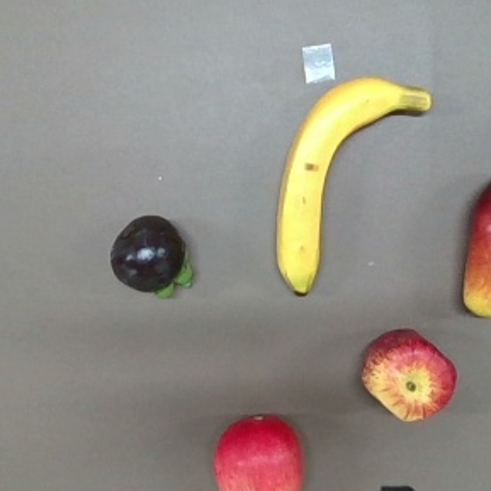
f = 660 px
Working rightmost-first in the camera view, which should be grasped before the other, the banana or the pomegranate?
the banana
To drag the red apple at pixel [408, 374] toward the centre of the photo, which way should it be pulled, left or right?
left
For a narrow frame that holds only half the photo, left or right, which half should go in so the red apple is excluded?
left
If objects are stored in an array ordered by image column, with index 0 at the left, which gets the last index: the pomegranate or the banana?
the banana
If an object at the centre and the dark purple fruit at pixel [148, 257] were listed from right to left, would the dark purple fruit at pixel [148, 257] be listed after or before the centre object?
after
